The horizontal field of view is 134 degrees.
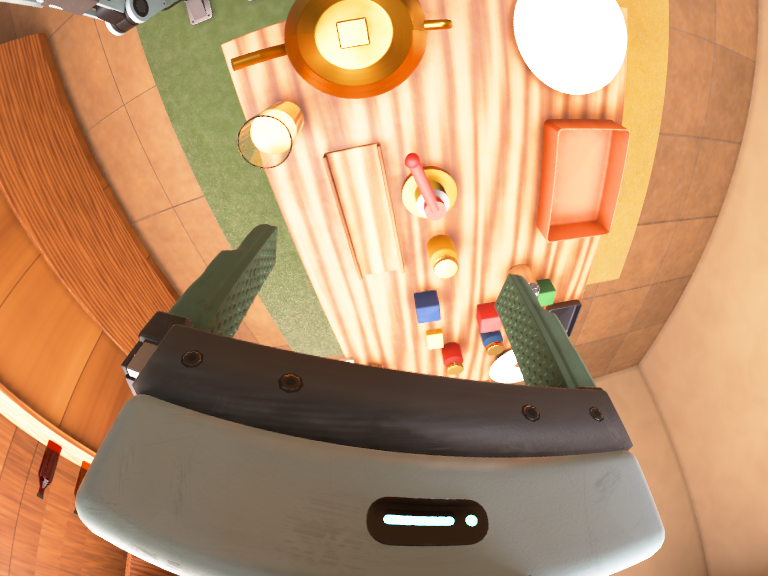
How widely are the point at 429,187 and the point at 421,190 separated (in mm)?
12

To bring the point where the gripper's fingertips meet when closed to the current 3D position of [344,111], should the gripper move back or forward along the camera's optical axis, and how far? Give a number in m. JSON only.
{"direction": "forward", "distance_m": 0.286}

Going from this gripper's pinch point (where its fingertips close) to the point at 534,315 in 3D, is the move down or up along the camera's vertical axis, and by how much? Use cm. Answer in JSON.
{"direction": "down", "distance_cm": 2.1}

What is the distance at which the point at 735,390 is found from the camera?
126.2cm

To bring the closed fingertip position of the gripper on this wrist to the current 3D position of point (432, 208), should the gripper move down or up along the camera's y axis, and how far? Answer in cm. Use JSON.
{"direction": "up", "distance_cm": 10.9}

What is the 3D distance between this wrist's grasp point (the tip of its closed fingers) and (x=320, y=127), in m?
0.395

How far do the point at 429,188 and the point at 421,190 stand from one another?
12 millimetres

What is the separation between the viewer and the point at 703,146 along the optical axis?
1.069 m

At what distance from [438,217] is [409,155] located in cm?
11.6

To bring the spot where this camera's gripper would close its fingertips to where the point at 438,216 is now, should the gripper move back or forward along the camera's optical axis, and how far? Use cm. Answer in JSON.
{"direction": "forward", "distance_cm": 34.0}

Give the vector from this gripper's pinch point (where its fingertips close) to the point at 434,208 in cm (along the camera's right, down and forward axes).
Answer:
(7.1, -10.9, 32.6)

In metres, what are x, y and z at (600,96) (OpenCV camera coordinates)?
(0.365, -0.323, 0.404)

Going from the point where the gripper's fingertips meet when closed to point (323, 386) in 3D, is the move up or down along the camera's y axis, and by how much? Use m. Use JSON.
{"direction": "down", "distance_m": 0.028}

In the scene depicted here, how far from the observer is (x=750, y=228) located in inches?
42.90

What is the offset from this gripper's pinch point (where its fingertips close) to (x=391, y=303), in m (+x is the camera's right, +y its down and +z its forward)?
(0.012, 0.044, 0.572)

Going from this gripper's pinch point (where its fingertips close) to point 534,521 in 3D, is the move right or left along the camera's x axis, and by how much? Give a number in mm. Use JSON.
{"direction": "right", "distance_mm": 21}

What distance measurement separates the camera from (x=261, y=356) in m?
0.062

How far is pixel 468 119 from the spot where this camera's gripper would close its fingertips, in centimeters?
41.0

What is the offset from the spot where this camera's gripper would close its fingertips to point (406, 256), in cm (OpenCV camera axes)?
(3.9, -5.1, 48.3)

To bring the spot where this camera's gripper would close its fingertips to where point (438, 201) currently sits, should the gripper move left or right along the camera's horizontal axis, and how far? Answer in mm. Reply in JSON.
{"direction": "right", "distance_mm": 77}
